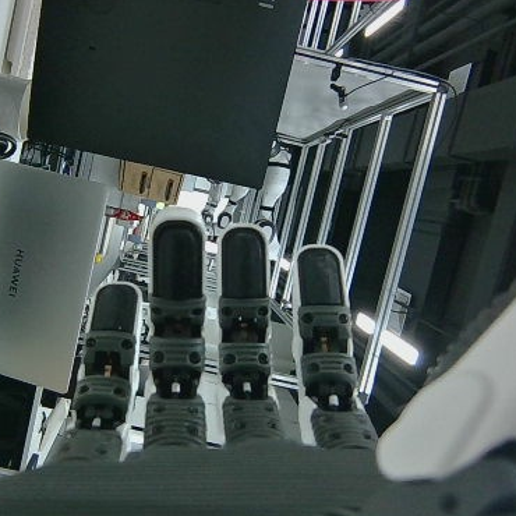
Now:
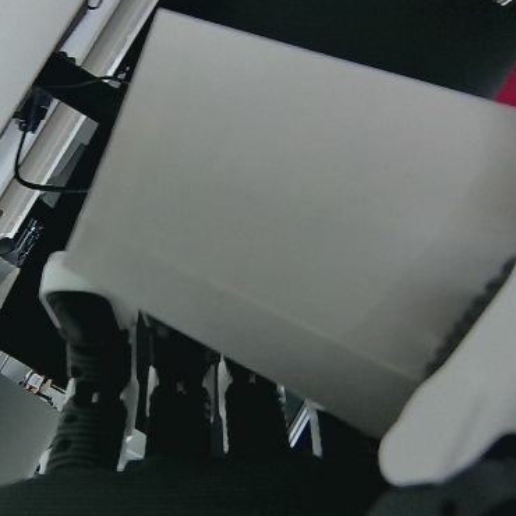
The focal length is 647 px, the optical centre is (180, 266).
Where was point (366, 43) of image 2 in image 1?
out of view
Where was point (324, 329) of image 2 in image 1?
out of view
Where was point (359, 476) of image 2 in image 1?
on the gripper
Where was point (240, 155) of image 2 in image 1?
out of view
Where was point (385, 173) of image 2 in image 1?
out of view
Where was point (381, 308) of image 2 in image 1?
out of view
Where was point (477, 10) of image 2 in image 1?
out of view
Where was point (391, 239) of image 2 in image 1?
out of view
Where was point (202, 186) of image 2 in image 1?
out of view
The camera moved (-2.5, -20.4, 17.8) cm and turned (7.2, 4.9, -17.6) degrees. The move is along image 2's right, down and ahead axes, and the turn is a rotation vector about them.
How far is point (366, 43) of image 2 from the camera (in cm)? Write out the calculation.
In image 1: out of view, so can't triangulate
Depth ~ 59.3 cm
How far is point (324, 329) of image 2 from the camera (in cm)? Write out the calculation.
In image 1: out of view, so can't triangulate
Depth ~ 10.2 cm
